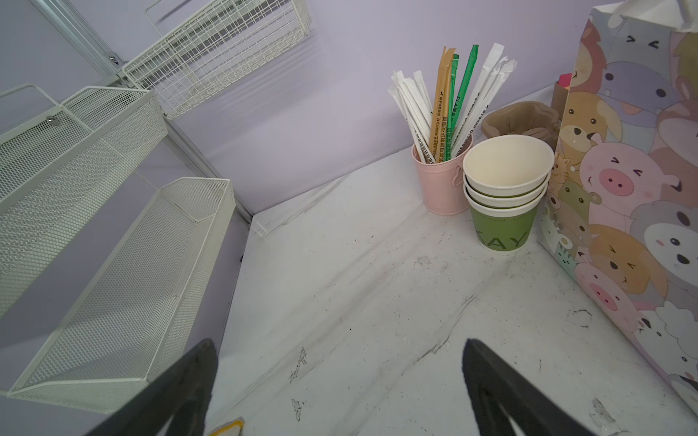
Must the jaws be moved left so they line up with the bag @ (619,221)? Nope.
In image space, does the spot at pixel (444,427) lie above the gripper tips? Nope.
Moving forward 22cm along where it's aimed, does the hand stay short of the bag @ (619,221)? Nope.
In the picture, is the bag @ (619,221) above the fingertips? Yep.
